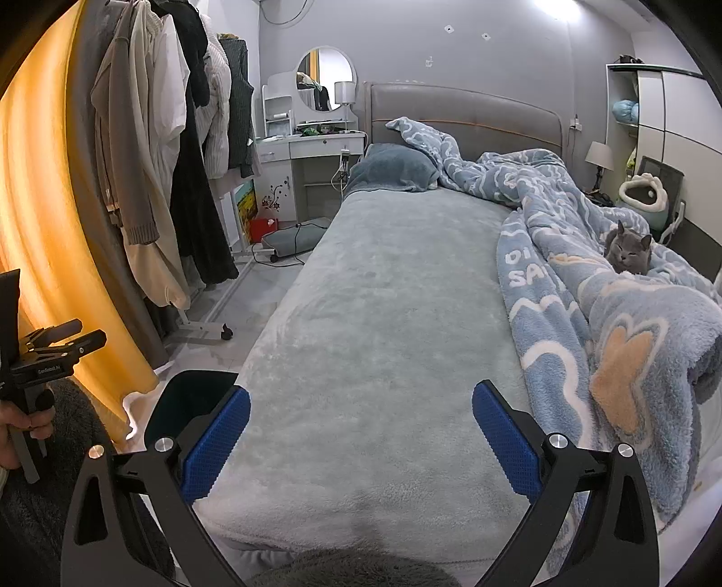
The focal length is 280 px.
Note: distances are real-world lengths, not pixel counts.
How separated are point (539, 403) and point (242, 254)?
1.631m

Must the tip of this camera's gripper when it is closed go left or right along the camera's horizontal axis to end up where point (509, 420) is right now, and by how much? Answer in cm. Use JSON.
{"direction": "right", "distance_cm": 5.0}

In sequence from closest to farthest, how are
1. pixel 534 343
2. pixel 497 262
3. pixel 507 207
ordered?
pixel 534 343, pixel 497 262, pixel 507 207

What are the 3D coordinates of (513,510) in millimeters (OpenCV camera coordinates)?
(132, 178, 162)

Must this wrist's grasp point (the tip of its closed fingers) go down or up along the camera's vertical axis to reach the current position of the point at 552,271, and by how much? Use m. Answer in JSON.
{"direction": "up", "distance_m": 0.093}

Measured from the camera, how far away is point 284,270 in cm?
144.7

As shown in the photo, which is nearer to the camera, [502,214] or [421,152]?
[502,214]

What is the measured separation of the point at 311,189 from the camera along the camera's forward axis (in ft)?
6.277

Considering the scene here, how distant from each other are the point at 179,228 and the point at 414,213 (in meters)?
0.742

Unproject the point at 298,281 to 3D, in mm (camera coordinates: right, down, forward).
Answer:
(-119, -43, 519)

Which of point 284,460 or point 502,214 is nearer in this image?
point 284,460

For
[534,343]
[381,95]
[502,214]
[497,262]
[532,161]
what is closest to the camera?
[534,343]

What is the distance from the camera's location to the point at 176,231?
0.741 m

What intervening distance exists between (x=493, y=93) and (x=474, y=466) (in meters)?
2.253

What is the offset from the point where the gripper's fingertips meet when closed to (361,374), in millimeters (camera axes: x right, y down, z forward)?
(0, 42, 179)

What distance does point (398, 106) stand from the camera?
4.864ft

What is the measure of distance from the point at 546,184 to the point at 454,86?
1.394m

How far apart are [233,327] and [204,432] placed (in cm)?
111.3

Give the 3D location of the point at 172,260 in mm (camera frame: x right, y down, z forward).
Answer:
(-550, -129, 670)

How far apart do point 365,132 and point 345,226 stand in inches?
46.51

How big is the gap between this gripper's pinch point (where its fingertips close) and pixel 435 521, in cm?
15.6

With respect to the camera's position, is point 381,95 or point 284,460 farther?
point 381,95

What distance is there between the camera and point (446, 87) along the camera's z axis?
4.630 feet

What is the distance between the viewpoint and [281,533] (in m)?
0.162

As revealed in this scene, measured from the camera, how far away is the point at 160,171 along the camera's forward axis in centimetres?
56.1

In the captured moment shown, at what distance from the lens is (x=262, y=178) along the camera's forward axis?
5.487ft

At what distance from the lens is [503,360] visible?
12.33 inches
